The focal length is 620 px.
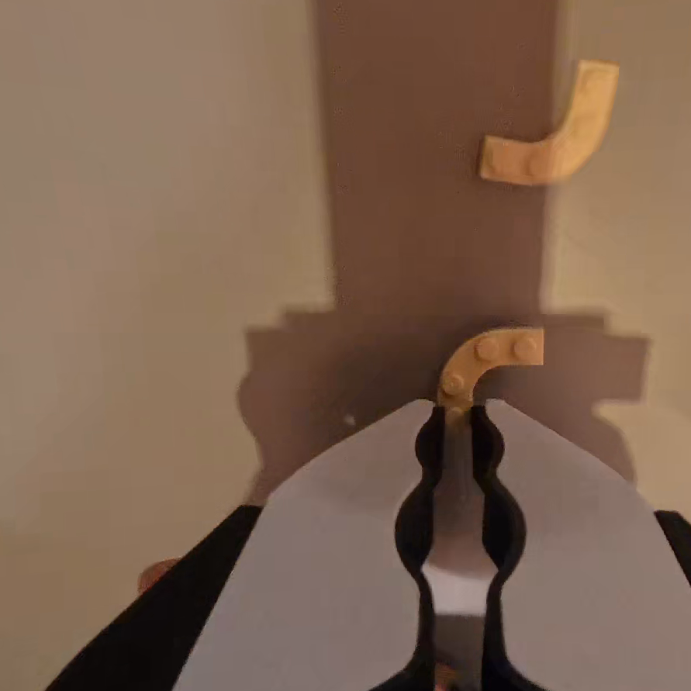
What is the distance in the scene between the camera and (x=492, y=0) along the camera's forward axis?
13.2 cm

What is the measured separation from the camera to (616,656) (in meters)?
0.063

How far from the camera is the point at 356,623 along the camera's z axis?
2.85 inches

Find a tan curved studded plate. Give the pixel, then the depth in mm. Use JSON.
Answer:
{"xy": [492, 361], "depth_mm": 137}

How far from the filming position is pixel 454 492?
0.158 metres

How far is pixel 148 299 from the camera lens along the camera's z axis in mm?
160

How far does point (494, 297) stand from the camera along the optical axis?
0.144 meters

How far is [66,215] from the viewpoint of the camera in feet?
0.521
